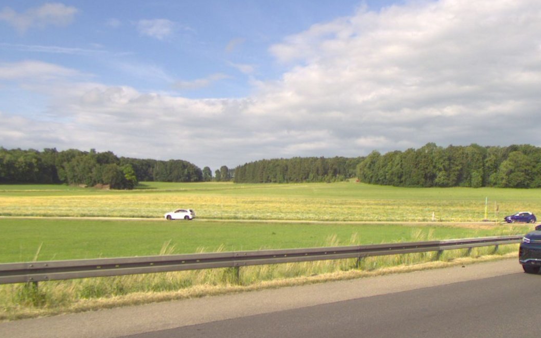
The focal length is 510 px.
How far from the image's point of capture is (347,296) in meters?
9.28

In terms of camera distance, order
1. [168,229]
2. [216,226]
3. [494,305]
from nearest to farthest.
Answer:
[494,305] → [168,229] → [216,226]

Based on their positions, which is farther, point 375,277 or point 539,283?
point 375,277

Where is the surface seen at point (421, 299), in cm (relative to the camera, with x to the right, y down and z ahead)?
(261, 218, 876)

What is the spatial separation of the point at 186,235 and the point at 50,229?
64.7 feet

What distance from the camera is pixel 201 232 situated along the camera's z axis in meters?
55.7

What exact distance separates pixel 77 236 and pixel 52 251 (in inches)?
535

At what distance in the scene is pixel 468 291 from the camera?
32.5ft

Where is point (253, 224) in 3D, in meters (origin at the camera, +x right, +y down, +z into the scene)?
(-2.23, 7.33, 69.24)

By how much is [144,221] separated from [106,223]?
5624 millimetres

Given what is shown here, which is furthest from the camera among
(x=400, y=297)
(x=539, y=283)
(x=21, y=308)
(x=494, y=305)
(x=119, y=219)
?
(x=119, y=219)

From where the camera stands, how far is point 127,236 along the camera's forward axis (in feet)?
161

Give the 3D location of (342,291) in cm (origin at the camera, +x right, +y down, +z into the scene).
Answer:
(141, 230, 989)

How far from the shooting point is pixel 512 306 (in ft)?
26.7

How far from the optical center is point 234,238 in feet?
154

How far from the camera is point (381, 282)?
1119 cm

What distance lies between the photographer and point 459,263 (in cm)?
1569

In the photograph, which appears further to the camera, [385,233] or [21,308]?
[385,233]

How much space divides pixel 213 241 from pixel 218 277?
33456 millimetres

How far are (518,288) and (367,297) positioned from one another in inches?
137

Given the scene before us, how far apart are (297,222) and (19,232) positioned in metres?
34.8

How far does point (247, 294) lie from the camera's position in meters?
9.48

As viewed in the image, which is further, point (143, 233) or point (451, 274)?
point (143, 233)
